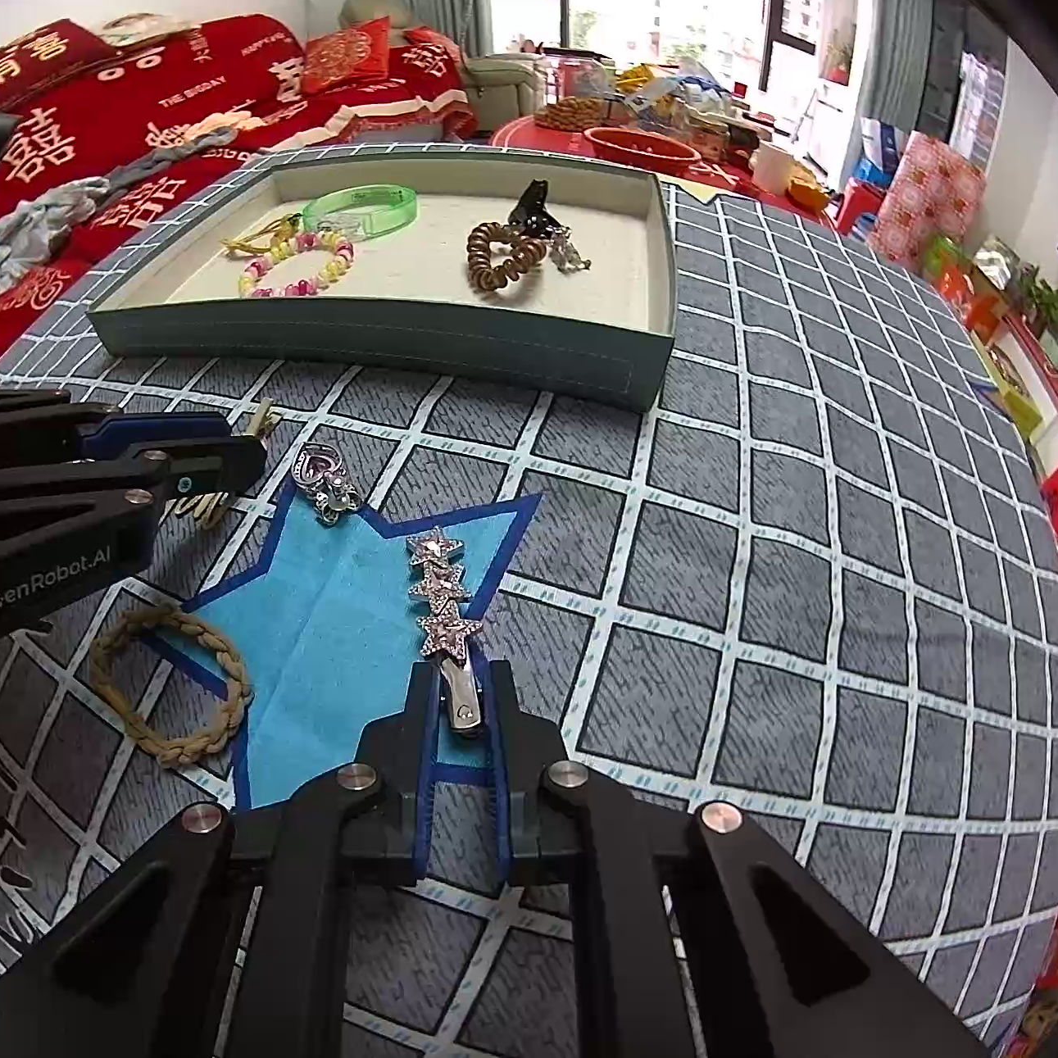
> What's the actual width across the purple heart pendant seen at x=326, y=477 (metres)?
about 0.016 metres
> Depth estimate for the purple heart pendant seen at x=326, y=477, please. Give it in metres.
about 0.163 metres
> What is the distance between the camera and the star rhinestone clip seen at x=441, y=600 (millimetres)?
about 139 millimetres
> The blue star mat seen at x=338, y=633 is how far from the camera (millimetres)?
about 140 millimetres
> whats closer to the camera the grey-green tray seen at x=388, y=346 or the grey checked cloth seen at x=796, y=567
the grey checked cloth
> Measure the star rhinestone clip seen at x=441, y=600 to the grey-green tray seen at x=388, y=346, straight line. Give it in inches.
about 4.1 inches
